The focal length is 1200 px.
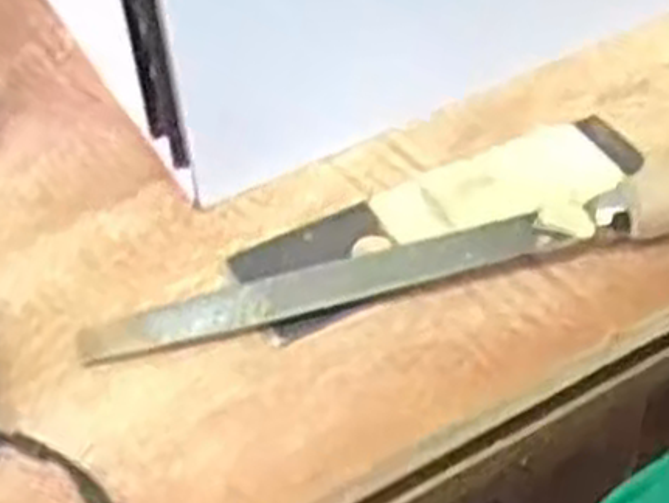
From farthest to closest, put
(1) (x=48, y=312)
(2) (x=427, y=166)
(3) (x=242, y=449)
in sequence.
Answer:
1. (2) (x=427, y=166)
2. (1) (x=48, y=312)
3. (3) (x=242, y=449)

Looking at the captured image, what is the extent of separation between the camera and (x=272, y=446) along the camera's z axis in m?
0.427

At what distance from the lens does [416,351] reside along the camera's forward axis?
44.7cm

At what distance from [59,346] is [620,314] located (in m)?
0.214

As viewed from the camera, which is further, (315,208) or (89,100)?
(89,100)

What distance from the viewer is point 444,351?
447mm

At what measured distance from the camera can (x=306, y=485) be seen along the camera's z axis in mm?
419

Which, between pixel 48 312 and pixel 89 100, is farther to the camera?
pixel 89 100

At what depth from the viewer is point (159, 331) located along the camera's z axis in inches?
18.02

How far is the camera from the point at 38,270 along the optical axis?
484mm

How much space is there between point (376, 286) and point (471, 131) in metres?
0.107

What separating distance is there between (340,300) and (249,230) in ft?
0.188

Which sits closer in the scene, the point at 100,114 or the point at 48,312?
the point at 48,312

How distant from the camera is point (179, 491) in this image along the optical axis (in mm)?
418

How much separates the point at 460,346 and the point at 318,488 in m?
0.076

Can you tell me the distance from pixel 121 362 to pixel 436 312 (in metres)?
0.119

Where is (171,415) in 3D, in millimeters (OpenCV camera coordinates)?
(-58, 58, 437)

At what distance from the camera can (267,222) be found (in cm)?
49.7

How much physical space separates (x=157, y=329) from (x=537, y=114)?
199 millimetres

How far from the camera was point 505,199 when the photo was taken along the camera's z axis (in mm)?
487

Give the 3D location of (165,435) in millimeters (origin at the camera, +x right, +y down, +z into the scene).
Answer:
(-60, 65, 433)

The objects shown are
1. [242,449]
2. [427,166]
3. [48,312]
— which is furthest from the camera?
[427,166]

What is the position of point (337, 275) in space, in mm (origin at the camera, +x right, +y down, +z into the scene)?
(1, 9, 467)
